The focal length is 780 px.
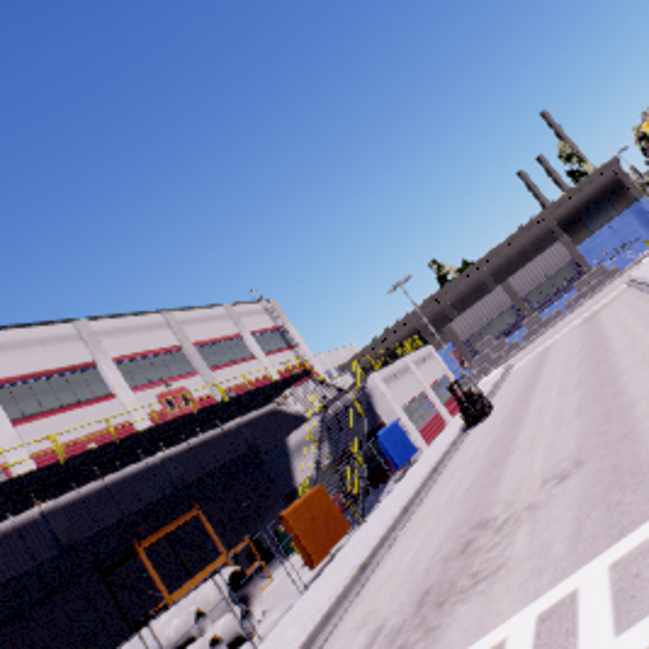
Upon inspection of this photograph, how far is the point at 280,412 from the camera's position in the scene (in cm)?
5183

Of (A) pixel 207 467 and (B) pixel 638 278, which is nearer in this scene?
(A) pixel 207 467

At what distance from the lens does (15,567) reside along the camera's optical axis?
28.8 m

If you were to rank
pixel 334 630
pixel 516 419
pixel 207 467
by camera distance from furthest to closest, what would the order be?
1. pixel 207 467
2. pixel 516 419
3. pixel 334 630

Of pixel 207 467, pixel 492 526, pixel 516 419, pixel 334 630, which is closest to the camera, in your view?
pixel 492 526

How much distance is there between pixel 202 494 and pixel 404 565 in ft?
64.9

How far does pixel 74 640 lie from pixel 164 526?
654cm

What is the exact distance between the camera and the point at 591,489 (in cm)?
1276

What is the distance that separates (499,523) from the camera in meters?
15.4

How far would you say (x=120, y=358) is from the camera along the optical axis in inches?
1608

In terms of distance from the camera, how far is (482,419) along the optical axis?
36.8 m

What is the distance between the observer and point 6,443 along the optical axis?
31221 millimetres

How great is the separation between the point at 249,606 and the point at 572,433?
14096mm

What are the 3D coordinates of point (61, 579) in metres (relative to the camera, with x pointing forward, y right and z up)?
(28.04, -8.16, -7.84)

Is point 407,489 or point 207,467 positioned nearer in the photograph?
point 407,489

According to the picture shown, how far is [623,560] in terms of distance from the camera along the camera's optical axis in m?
9.14

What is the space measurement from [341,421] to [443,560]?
1097 inches

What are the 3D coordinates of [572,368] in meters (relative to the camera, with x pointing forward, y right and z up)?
(30.63, 9.94, -1.63)

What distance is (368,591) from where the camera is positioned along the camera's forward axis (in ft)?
62.1

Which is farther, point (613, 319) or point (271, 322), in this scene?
point (271, 322)

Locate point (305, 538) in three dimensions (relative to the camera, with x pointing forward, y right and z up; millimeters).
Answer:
(25907, -406, -6386)

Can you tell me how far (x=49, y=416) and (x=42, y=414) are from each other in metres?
0.35

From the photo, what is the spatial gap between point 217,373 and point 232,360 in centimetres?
261
